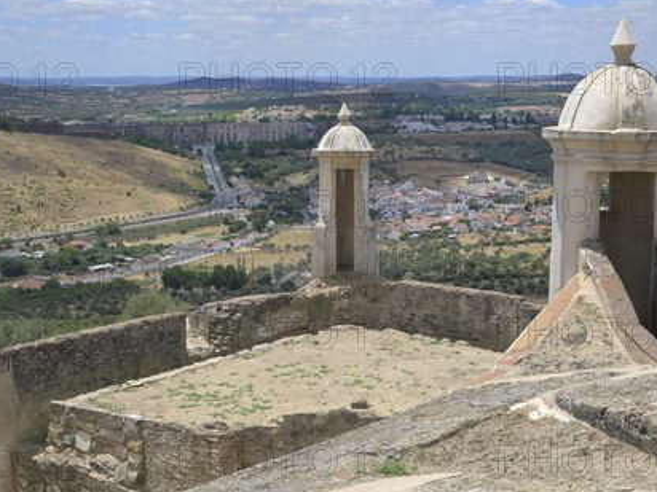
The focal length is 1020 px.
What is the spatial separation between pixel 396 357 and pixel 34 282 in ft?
105

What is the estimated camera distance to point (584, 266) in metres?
8.42

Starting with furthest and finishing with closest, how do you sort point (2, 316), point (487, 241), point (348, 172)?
point (487, 241) → point (2, 316) → point (348, 172)

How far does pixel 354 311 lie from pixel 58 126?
6386 centimetres

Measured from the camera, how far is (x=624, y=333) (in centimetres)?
735

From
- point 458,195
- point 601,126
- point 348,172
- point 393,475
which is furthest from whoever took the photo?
point 458,195

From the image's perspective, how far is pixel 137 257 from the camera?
48.1 m

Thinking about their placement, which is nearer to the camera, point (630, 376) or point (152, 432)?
point (630, 376)

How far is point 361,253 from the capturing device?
1418 centimetres

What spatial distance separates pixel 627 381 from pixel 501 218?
48.4 meters

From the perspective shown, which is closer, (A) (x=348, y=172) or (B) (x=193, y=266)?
(A) (x=348, y=172)

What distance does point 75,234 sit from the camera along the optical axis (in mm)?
56559

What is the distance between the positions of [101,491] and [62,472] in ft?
1.68

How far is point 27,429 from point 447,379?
4540mm

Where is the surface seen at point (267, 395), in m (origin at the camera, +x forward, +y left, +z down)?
(10.84, 0.65, 1.59)

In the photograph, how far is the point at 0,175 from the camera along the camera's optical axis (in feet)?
202

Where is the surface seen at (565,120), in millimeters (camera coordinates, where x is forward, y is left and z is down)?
(8850, -2053, -1092)

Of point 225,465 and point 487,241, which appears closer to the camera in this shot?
point 225,465

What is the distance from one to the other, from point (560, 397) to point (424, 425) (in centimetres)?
79

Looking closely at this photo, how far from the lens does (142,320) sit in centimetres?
1194

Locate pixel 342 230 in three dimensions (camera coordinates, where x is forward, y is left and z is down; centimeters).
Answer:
(1449, -19, -23)

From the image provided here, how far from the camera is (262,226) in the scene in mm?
56246

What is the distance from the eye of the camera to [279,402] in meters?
10.6
